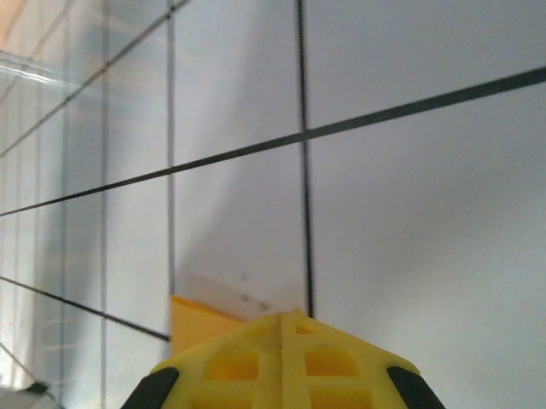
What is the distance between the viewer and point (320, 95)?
0.430 feet

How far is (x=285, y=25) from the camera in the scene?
14.5 cm

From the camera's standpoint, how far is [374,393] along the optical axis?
5.6cm

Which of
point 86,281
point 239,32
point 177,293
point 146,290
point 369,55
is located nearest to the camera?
point 369,55

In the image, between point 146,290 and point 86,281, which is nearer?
point 146,290

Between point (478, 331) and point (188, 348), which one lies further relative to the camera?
point (188, 348)

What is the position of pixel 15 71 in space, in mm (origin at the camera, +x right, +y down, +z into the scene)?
(-390, -208, 506)

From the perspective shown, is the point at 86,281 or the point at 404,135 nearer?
the point at 404,135

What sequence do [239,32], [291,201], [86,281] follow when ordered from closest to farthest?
[291,201], [239,32], [86,281]

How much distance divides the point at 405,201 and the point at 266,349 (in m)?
0.066

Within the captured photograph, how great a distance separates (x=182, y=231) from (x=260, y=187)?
6.5 centimetres

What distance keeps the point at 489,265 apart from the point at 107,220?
0.832ft

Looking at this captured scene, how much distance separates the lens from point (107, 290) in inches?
10.19

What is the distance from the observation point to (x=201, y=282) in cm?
17.8

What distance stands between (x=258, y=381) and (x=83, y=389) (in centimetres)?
30.4

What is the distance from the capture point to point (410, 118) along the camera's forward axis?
4.23 inches

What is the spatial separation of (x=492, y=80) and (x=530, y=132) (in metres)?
0.018

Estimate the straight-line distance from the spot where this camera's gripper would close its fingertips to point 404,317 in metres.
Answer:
0.042

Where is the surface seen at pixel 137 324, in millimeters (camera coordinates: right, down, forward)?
(-90, 78, 224)

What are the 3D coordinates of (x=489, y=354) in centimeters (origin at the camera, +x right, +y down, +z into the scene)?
(5.9, 4.0, 9.1)

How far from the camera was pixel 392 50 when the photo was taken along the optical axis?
0.112 m

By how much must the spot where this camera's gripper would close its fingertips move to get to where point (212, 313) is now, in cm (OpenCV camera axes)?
(-3.2, 1.8, 7.3)

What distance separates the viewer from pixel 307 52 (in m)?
0.136

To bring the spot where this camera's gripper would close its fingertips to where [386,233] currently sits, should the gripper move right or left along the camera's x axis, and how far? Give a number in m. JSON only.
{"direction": "right", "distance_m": 0.036}

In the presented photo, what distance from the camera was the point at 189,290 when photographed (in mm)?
185

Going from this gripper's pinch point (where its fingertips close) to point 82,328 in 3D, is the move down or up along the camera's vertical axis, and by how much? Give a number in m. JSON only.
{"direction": "down", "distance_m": 0.071}

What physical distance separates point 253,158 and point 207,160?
0.112 feet
